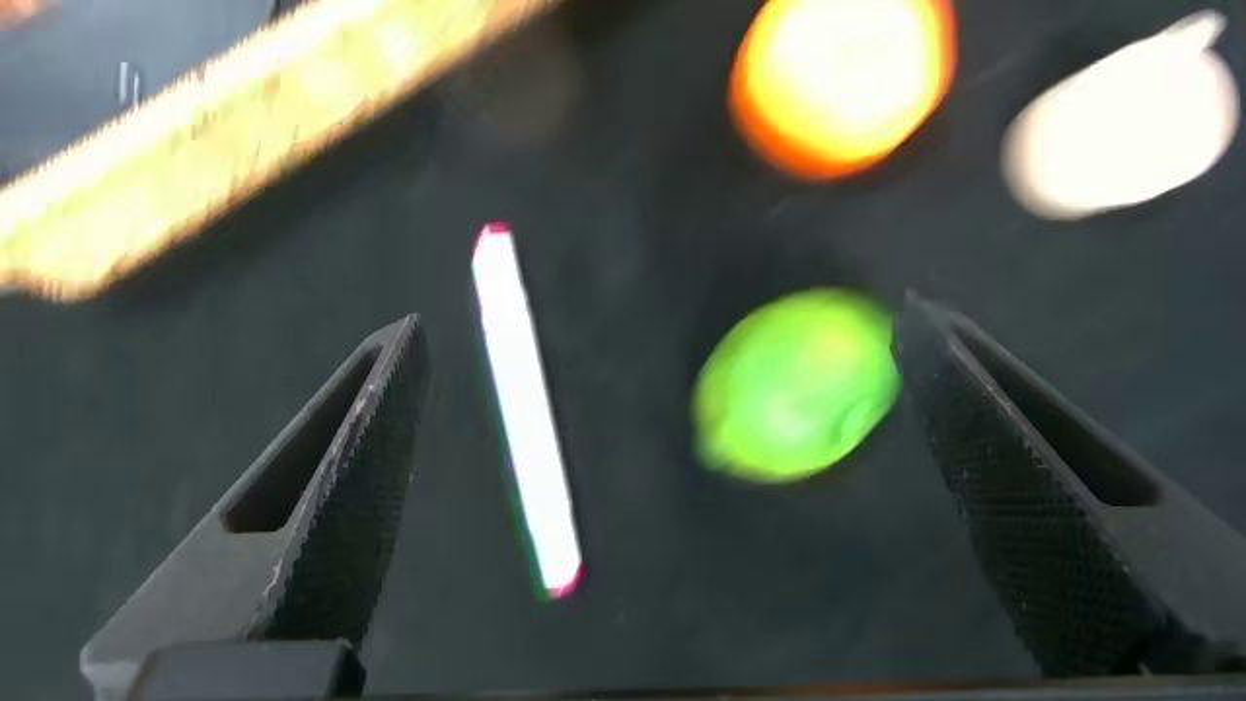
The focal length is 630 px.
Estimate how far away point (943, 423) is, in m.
0.102
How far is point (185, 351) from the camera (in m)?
0.277
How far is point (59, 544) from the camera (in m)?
0.280
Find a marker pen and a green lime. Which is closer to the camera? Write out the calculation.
Marker pen: at (526, 407), depth ~ 26.9 cm
Green lime: at (799, 382), depth ~ 21.6 cm
Depths: 21.6 < 26.9
Closer to the camera: green lime
